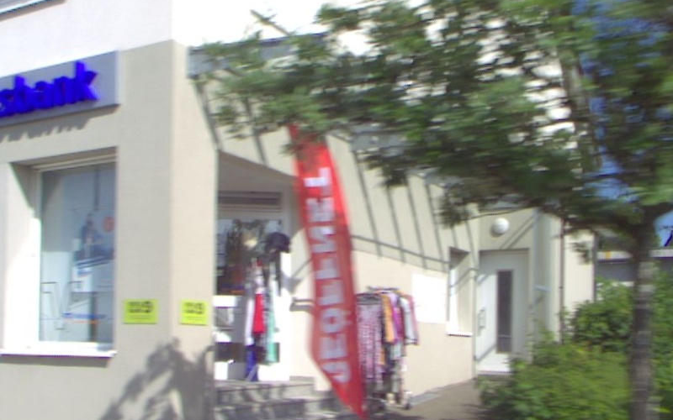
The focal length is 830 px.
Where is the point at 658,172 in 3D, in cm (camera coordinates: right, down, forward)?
(197, -21, 528)

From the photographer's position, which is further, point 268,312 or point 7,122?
point 268,312

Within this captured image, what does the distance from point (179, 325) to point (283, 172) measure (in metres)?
2.48

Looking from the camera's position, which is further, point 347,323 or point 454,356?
point 454,356

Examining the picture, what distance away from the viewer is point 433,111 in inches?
194

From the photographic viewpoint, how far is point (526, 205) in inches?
215

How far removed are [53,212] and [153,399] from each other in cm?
287

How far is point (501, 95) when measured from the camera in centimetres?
424

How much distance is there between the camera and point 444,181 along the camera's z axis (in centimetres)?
501

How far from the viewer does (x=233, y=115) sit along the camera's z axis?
16.7 feet

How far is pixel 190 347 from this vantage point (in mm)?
7704

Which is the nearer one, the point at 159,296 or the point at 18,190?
the point at 159,296

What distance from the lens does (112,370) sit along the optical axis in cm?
780

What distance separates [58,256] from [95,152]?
1493 millimetres

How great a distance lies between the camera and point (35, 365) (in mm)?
8293

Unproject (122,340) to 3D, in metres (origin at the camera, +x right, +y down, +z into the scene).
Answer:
(-2.07, 1.20, 7.77)

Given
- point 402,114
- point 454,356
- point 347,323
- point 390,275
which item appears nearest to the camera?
point 402,114

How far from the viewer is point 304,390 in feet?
33.1

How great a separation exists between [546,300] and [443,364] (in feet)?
7.73

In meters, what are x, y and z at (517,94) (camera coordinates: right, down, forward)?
(0.88, -0.53, 4.20)

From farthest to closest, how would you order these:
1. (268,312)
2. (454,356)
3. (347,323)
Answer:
1. (454,356)
2. (268,312)
3. (347,323)

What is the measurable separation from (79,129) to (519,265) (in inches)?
364

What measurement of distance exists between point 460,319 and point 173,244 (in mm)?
8322
